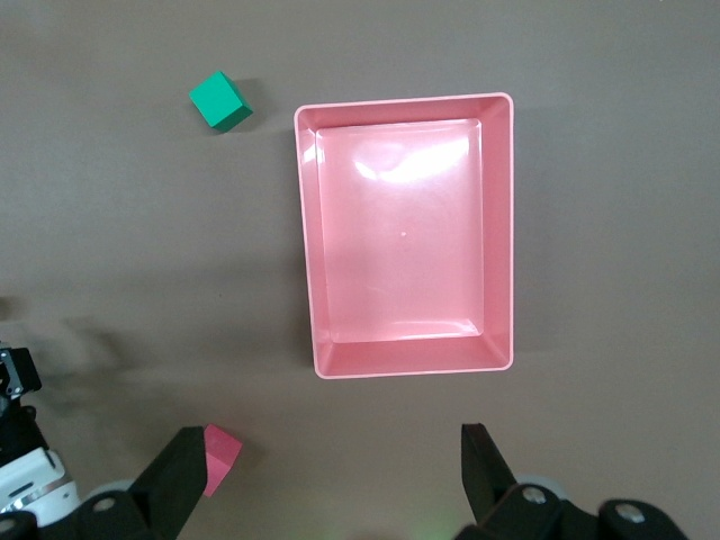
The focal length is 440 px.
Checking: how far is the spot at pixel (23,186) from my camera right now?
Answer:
It's roughly 24 in from the lens.
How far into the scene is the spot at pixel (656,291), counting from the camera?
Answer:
Estimated at 24 in.
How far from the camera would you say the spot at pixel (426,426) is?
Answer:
I'd estimate 26 in.
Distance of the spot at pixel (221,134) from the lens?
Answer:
Its depth is about 23 in.
